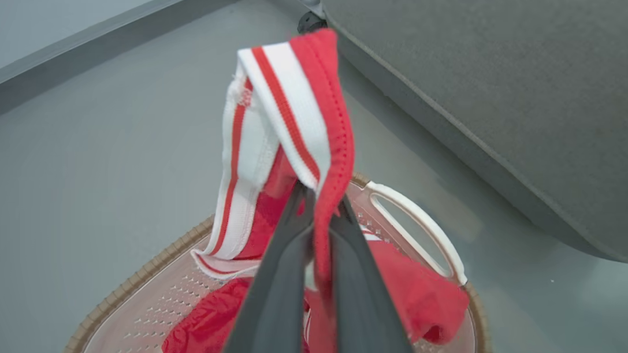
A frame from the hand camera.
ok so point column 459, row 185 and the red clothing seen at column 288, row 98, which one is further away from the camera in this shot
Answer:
point column 459, row 185
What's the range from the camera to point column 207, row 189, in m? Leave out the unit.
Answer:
0.413
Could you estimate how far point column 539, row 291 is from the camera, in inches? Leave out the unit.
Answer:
15.7
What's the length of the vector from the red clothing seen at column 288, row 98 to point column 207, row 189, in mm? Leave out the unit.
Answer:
358
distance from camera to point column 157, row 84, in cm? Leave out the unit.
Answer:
48.4
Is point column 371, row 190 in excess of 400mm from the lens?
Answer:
No.
